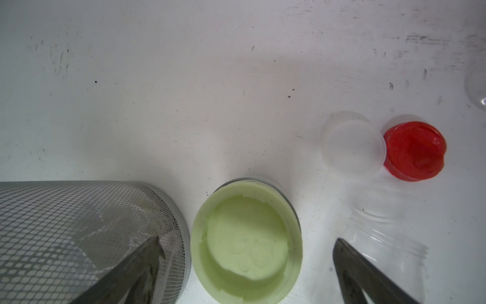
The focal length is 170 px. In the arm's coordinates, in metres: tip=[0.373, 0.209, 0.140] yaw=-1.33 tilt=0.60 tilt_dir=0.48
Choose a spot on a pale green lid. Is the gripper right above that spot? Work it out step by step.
Pale green lid: pixel (245, 242)
Where the gripper would land: (251, 230)
Gap right in the image ≈ -0.004 m
Gap up in the image ≈ -0.008 m
Image right, in the arm's axes = (cos(yaw), sin(yaw)) = (cos(-1.33), sin(-1.33)) = (0.238, -0.971)
Image up, in the arm's axes = (-sin(yaw), cos(yaw)) = (0.971, 0.238)
Move = gap right * image right + gap up * image up = -0.004 * (0.238, -0.971) + (-0.008) * (0.971, 0.238) = (-0.009, 0.002) m
Target = tip + move = (0.373, 0.209) + (-0.009, 0.002) = (0.364, 0.211) m
Length of the move = sqrt((-0.009)^2 + 0.002^2) = 0.009 m
Lined up (within 0.02 m)? 0.009 < 0.02, so yes
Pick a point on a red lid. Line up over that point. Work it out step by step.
Red lid: pixel (415, 151)
Where the gripper would land: (251, 230)
Gap right in the image ≈ 0.176 m
Gap up in the image ≈ 0.063 m
Image right, in the arm's axes = (cos(yaw), sin(yaw)) = (cos(-1.33), sin(-1.33)) = (0.238, -0.971)
Image up, in the arm's axes = (-sin(yaw), cos(yaw)) = (0.971, 0.238)
Move = gap right * image right + gap up * image up = 0.176 * (0.238, -0.971) + 0.063 * (0.971, 0.238) = (0.103, -0.156) m
Target = tip + move = (0.373, 0.209) + (0.103, -0.156) = (0.476, 0.053) m
Length of the move = sqrt(0.103^2 + (-0.156)^2) = 0.187 m
Already lined up (within 0.02 m)? 0.187 >= 0.02, so no
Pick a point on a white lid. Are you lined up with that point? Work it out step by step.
White lid: pixel (353, 146)
Where the gripper would land: (251, 230)
Gap right in the image ≈ 0.114 m
Gap up in the image ≈ 0.071 m
Image right, in the arm's axes = (cos(yaw), sin(yaw)) = (cos(-1.33), sin(-1.33)) = (0.238, -0.971)
Image up, in the arm's axes = (-sin(yaw), cos(yaw)) = (0.971, 0.238)
Move = gap right * image right + gap up * image up = 0.114 * (0.238, -0.971) + 0.071 * (0.971, 0.238) = (0.096, -0.094) m
Target = tip + move = (0.373, 0.209) + (0.096, -0.094) = (0.469, 0.115) m
Length of the move = sqrt(0.096^2 + (-0.094)^2) = 0.134 m
Lined up (within 0.02 m)? 0.134 >= 0.02, so no
